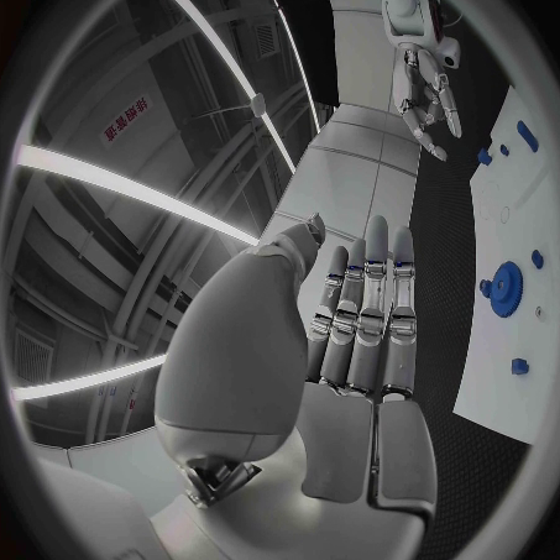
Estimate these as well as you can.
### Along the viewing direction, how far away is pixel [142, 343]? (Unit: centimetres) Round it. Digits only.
213

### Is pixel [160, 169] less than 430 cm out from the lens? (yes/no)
yes

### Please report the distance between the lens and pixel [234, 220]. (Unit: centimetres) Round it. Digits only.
305

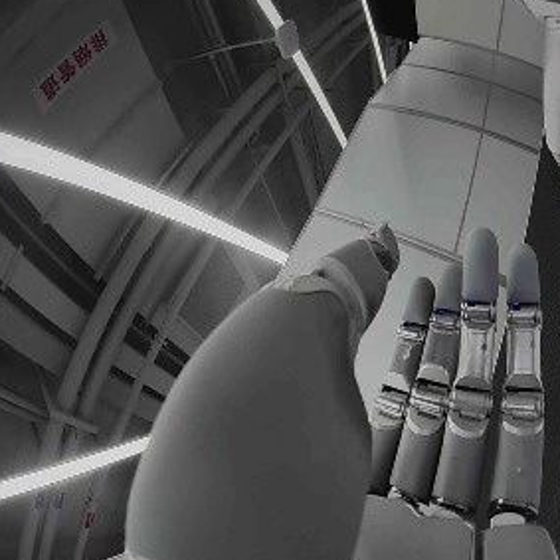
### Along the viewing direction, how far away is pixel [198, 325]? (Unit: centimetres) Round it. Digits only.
306

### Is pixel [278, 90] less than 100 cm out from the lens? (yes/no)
no

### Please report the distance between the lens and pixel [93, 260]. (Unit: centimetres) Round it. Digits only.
217

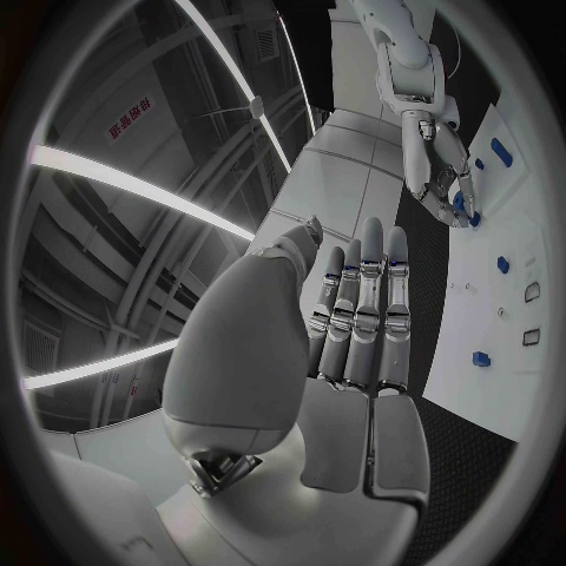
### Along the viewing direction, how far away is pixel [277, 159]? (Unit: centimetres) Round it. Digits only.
327

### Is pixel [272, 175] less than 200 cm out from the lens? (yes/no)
no

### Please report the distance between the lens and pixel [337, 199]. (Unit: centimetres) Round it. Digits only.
156

